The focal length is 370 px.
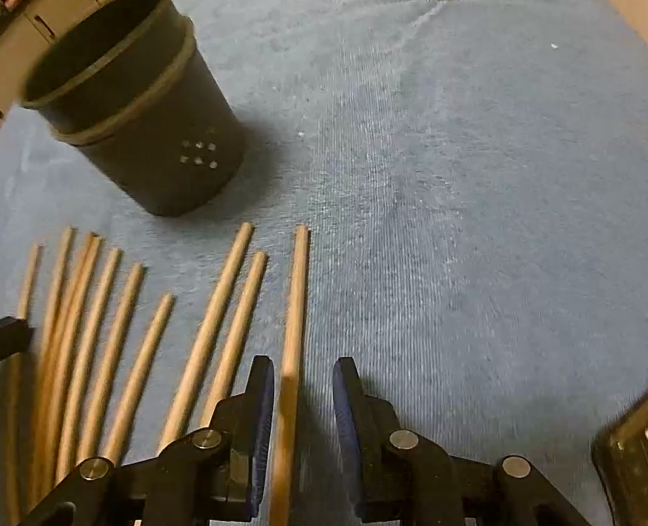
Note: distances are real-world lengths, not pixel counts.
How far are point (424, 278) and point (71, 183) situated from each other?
0.251 m

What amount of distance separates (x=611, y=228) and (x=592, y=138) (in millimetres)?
59

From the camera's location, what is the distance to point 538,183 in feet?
0.529

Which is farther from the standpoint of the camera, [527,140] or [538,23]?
[538,23]

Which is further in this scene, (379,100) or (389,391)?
(379,100)

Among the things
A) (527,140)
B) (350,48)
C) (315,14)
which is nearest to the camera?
(527,140)

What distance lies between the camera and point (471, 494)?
6.4 centimetres

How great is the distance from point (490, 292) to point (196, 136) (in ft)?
0.491

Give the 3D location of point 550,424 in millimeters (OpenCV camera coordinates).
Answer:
(93, 64, 119)

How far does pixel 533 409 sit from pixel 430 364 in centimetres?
4.9

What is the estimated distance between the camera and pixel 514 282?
0.146 meters

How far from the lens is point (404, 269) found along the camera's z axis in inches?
6.21

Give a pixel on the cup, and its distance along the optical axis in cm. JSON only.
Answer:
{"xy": [136, 106], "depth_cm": 12.5}

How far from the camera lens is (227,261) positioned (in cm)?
17.1

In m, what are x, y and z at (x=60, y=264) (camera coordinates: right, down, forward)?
(-0.167, 0.000, 0.194)

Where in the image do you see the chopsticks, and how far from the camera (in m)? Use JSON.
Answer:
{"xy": [115, 334], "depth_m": 0.167}

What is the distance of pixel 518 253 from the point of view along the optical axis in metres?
0.150

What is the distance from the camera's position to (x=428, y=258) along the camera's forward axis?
0.157m

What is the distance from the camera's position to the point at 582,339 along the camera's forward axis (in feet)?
0.425
